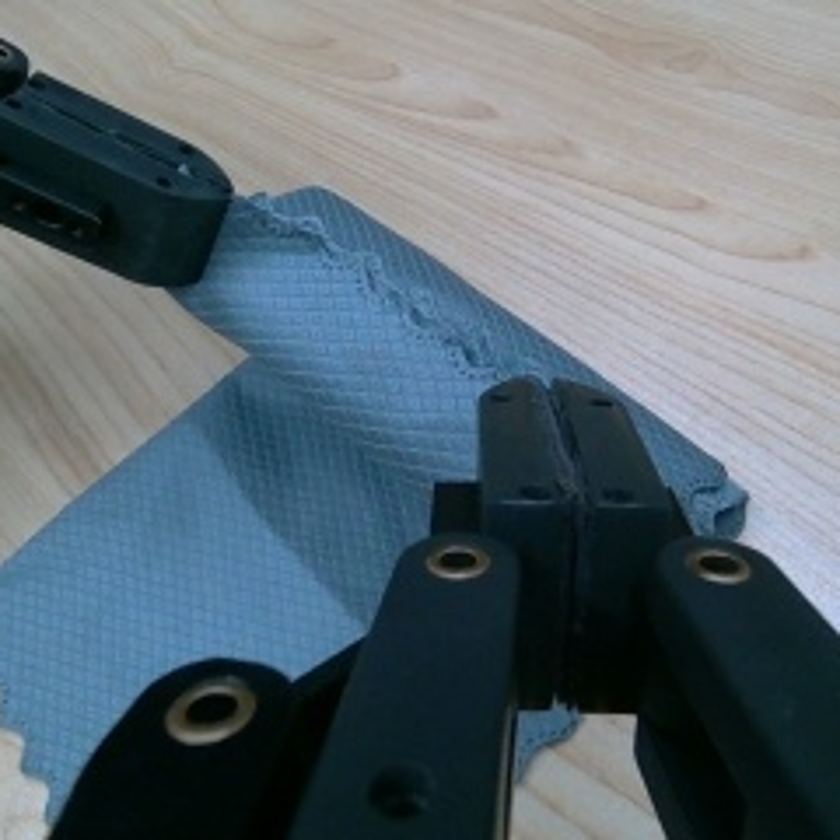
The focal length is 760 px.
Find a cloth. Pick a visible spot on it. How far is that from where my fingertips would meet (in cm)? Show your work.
Where the fingertips would meet: at (541, 478), depth ≈ 11.2 cm
Cloth: at (218, 554), depth ≈ 17.8 cm
Ahead = object depth − fingertip depth = 17.8 − 11.2 = 6.6 cm
Right of the fingertips ≈ -7.0 cm
Down from the fingertips ≈ 2.3 cm
Straight-line distance = √(ahead² + right² + down²) = √(6.6² + (-7.0)² + 2.3²) = 9.9 cm
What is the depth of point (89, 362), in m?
0.225
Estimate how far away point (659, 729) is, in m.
0.074
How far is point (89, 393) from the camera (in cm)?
21.8
